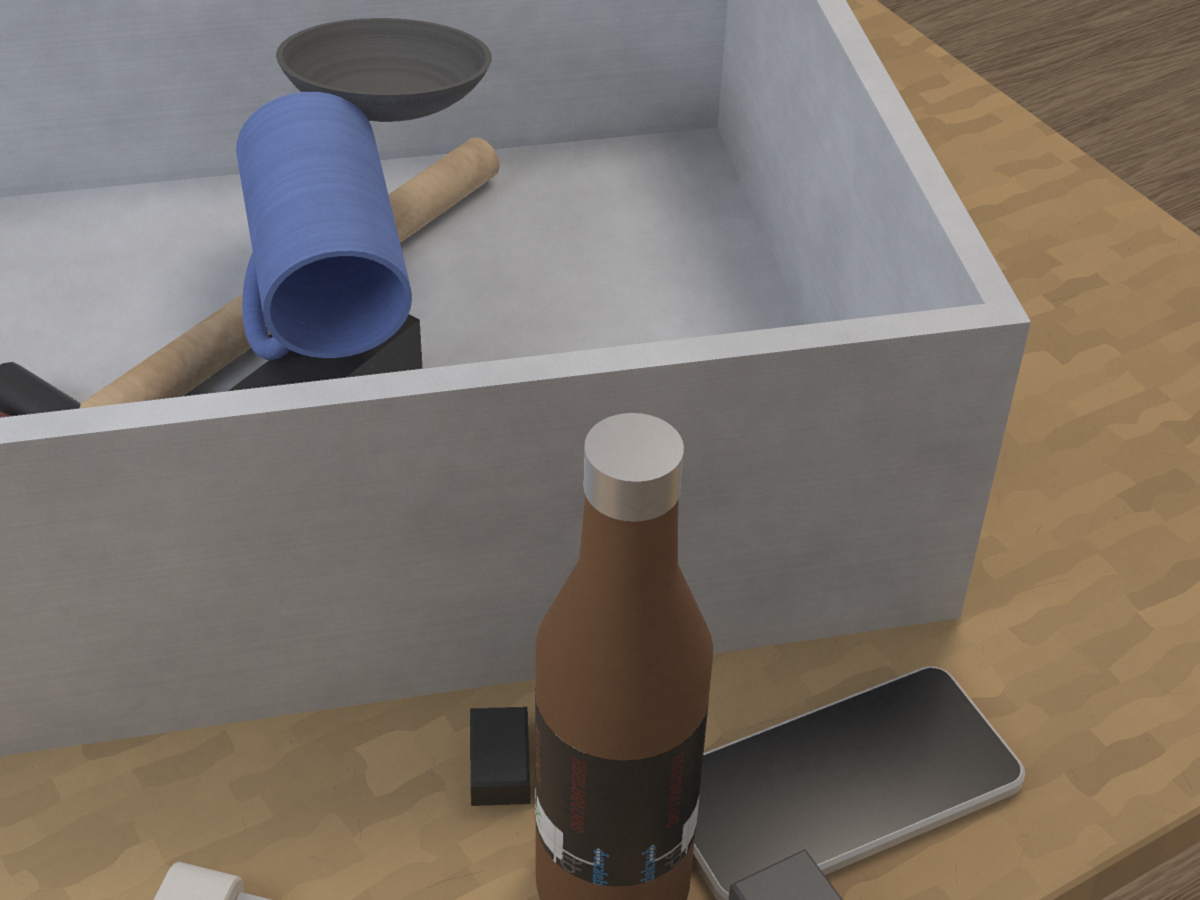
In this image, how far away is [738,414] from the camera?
27.82 inches

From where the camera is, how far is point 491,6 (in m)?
1.00

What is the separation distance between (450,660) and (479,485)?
0.331ft

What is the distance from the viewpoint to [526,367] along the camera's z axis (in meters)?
0.68

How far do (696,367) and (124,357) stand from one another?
36.8 centimetres

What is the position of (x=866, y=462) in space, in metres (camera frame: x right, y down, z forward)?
(0.106, 0.005, 0.740)

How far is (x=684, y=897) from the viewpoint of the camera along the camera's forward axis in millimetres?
707

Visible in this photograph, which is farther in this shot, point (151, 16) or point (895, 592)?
point (151, 16)

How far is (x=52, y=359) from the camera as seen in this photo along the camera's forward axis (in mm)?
928

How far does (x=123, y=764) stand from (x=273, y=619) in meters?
0.09

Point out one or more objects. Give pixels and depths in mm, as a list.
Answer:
- bottle (622, 684): 599 mm
- block (499, 756): 742 mm

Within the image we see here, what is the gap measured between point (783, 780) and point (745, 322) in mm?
293

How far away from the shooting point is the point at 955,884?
2.369 feet

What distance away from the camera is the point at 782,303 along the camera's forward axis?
97.3 cm

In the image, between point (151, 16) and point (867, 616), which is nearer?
point (867, 616)

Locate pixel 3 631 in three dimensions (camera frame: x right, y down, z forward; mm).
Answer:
(-227, 69, 707)

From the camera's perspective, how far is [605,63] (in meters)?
1.04

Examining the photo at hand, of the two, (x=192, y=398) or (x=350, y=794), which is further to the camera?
(x=350, y=794)
